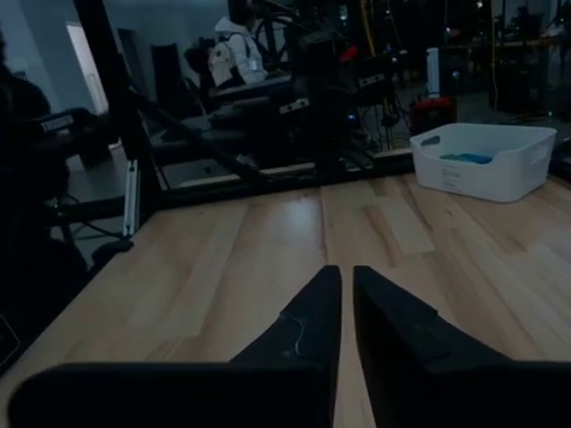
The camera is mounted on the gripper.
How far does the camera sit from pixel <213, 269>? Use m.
0.52 m
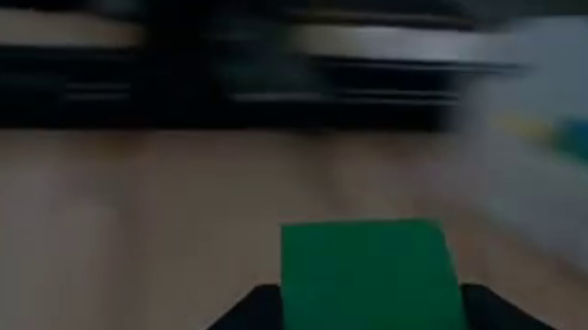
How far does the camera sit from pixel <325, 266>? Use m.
0.10 m
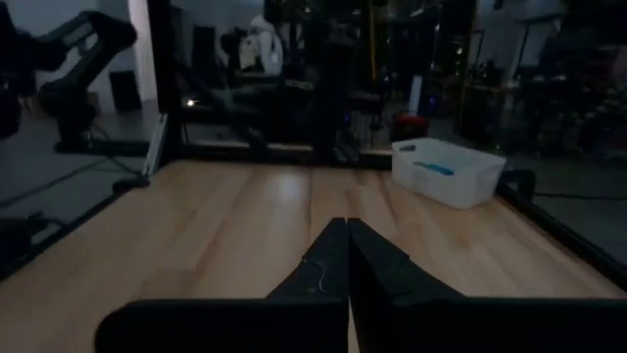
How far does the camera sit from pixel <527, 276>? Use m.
0.40 m
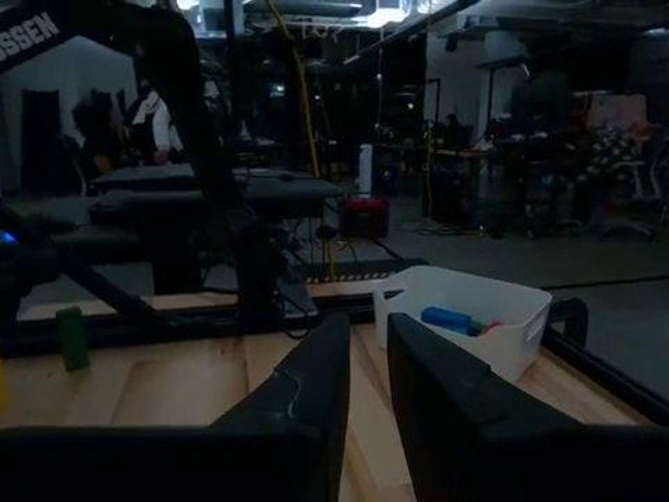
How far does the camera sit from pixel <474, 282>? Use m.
0.62 m
